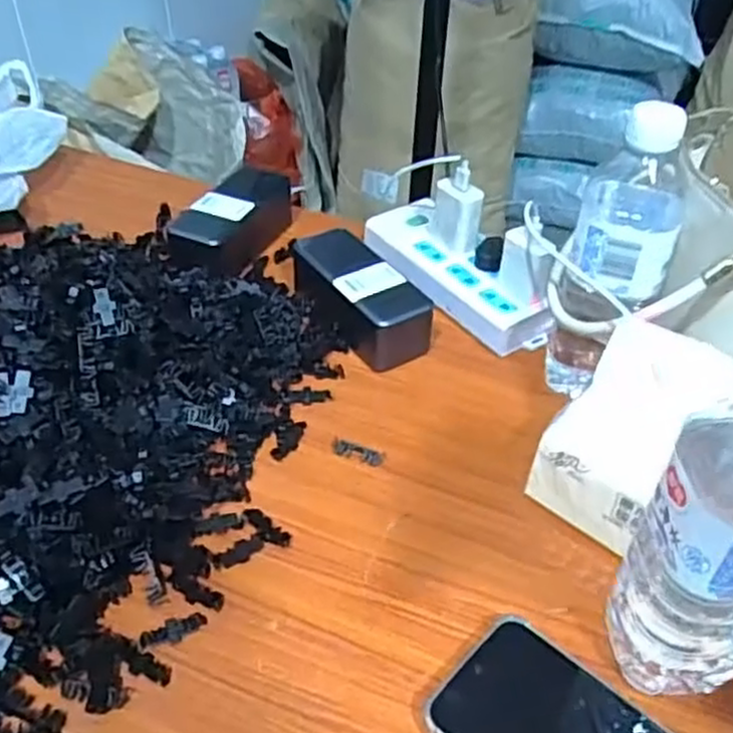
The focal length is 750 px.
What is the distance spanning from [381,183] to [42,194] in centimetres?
101.5

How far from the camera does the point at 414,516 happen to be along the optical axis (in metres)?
0.480

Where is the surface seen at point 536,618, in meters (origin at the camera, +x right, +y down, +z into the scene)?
(0.097, 0.143, 0.430)

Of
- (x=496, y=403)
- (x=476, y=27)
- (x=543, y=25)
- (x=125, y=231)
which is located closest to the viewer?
(x=496, y=403)

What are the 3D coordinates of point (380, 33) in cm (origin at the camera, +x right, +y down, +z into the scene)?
(2.7, -66.6, 150.8)

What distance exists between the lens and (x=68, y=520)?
42.7 centimetres

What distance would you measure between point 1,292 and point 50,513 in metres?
0.177

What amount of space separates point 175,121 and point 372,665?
2.975ft

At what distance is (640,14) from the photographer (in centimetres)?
151.4

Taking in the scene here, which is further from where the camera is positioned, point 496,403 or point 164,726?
point 496,403

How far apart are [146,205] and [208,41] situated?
92.6 centimetres

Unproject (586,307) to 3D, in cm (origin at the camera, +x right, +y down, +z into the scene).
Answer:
(14.9, -4.0, 51.1)

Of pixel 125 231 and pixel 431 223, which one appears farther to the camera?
pixel 125 231

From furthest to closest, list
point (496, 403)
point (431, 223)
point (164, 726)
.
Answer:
point (431, 223)
point (496, 403)
point (164, 726)

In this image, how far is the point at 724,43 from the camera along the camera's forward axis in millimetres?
1883

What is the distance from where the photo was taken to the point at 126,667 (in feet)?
1.293

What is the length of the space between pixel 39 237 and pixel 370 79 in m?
1.097

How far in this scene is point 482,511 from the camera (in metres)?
0.486

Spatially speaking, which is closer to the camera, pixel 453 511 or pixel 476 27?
pixel 453 511

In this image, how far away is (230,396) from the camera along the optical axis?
1.708ft

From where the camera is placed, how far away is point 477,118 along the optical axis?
1538 mm

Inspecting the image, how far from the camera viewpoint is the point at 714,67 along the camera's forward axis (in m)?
1.905

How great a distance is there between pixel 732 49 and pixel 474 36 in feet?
2.756
